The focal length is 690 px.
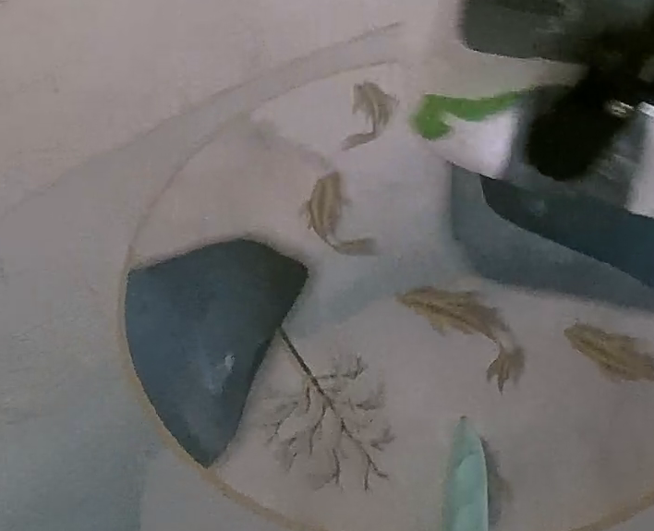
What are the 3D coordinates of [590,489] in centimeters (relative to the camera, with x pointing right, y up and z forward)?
(7.1, -6.0, 17.2)

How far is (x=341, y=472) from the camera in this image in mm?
185

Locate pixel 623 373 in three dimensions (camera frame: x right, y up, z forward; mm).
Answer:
(90, -31, 197)

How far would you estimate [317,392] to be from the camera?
203 millimetres

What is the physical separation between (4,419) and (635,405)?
0.224 m

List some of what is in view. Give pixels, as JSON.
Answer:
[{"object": "thin pale green strip", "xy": [466, 487]}]

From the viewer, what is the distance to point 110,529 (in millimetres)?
195

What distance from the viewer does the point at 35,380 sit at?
0.821ft

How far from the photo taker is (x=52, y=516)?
0.677 ft

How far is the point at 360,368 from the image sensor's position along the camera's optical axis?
206mm

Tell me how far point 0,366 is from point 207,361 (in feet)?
0.351

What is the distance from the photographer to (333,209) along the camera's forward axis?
0.822ft

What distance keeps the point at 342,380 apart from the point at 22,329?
149 millimetres

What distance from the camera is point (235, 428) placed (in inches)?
7.82
